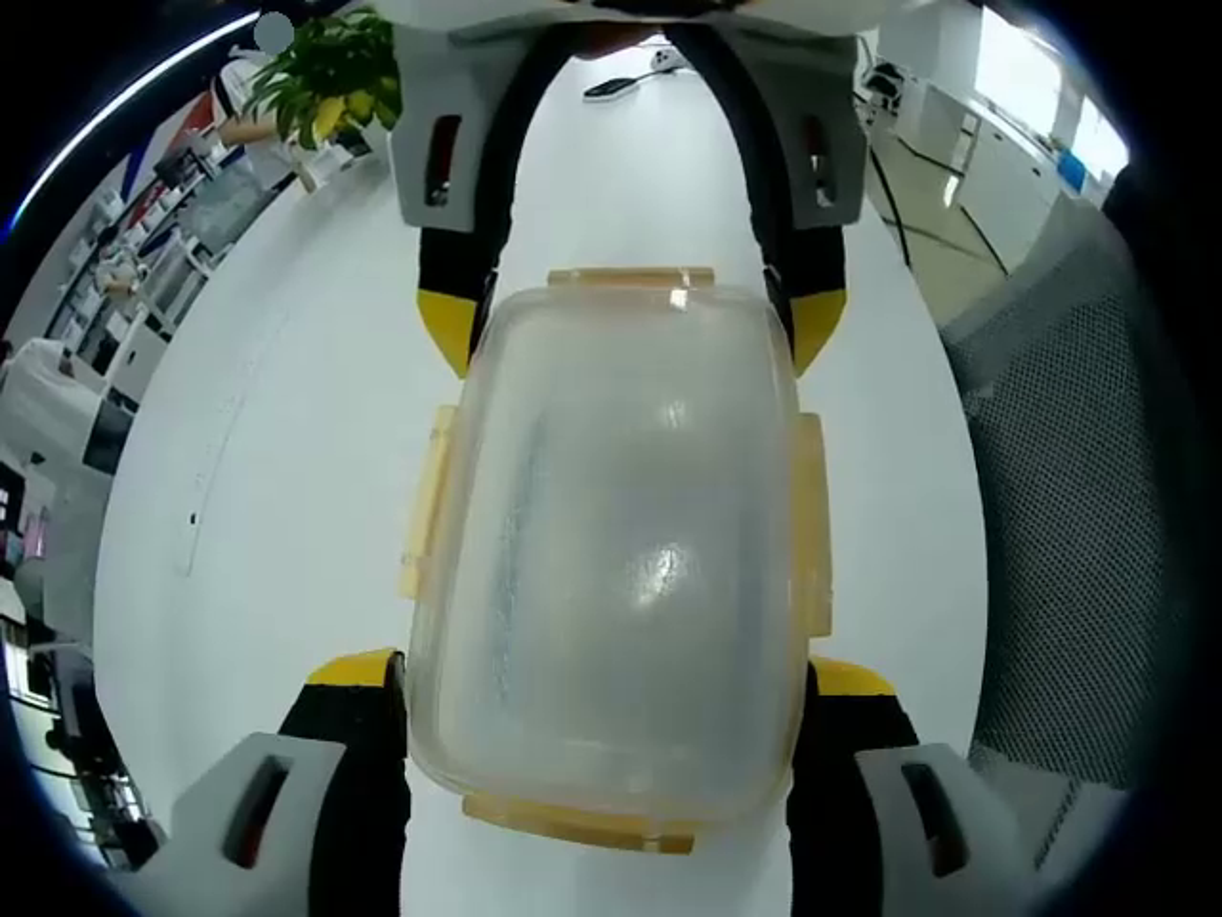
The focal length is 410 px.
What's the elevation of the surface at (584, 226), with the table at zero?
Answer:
roughly 0.000 m
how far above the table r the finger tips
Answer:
roughly 0.037 m
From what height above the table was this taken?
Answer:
roughly 0.169 m
